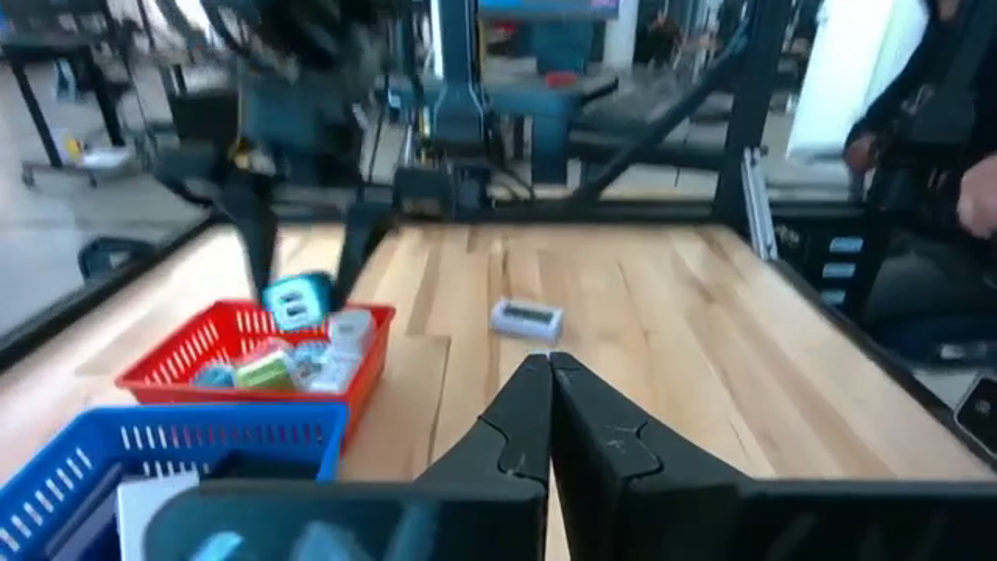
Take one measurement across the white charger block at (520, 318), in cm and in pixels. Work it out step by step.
True span: about 6.6 cm
Opposite edges: (491, 313), (562, 326)
Span in the image = sqrt((562 - 491)^2 + (326 - 313)^2) = 72 px
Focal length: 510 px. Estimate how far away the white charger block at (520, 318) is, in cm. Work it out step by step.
Depth = focal length * true span / span in the image = 510 * 6.6 / 72 = 46.8 cm
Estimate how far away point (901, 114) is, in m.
0.648
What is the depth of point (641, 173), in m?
0.862
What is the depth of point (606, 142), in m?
0.933
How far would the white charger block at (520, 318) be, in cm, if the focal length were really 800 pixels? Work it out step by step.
Depth = focal length * true span / span in the image = 800 * 6.6 / 72 = 73.3 cm
